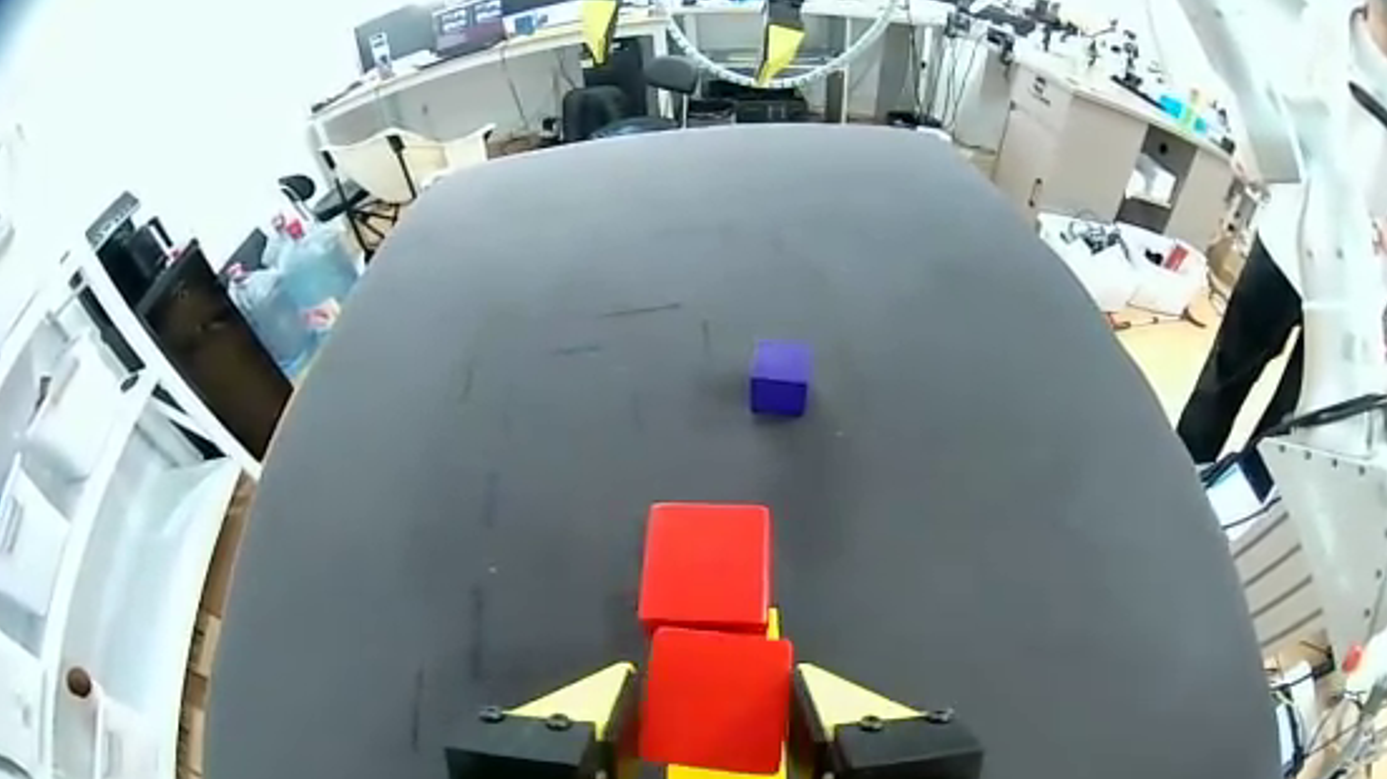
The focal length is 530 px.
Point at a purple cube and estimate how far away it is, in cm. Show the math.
Position in the image: (780, 373)
Endpoints: (776, 416), (784, 343)
Size in the image = sqrt((784 - 776)^2 + (416 - 343)^2) = 73 px
Actual size ≈ 4.1 cm
Depth = focal length * actual size / size in the image = 530 * 4.1 / 73 = 29.8 cm
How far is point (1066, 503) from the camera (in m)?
0.259
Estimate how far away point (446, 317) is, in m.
0.371
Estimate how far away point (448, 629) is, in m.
0.235
